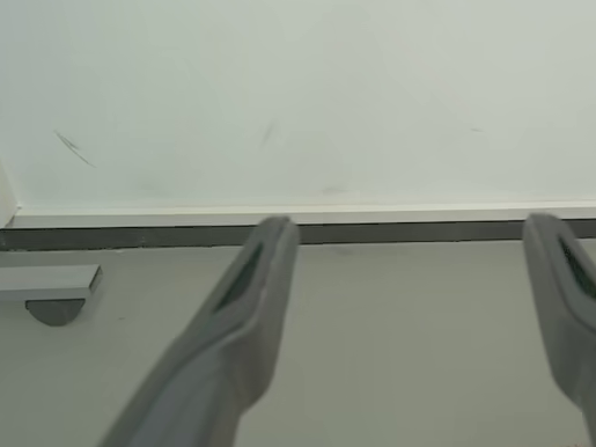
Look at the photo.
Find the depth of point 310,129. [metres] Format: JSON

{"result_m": 0.771}

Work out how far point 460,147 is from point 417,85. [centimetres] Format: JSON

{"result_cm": 11.6}

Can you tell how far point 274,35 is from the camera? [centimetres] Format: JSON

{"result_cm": 69.6}

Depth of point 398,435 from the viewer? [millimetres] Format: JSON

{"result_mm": 629}

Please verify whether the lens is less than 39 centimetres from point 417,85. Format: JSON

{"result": false}

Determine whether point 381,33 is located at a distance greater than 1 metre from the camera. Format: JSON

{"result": false}

